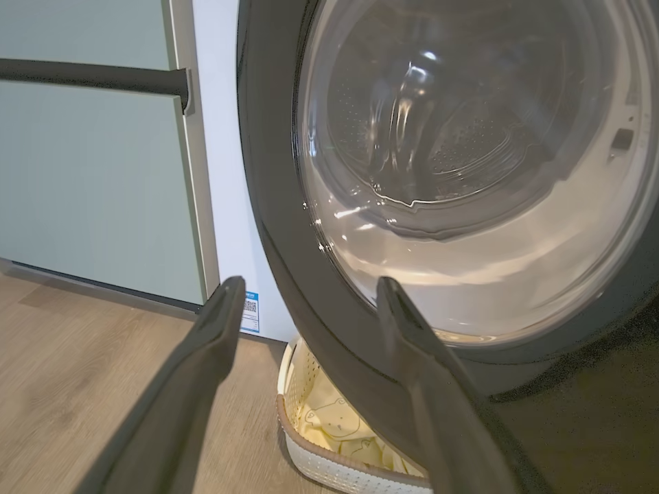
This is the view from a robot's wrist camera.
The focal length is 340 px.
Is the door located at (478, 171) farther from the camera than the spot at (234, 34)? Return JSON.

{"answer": true}

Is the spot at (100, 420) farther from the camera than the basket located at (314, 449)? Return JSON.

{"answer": true}

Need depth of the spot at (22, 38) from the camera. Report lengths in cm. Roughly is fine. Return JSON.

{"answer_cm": 39}

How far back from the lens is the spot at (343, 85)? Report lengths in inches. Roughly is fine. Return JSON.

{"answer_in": 15}

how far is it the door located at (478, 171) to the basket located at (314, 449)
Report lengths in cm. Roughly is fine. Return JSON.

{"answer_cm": 39}

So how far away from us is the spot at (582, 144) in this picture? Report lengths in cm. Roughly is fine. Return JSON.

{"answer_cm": 37}

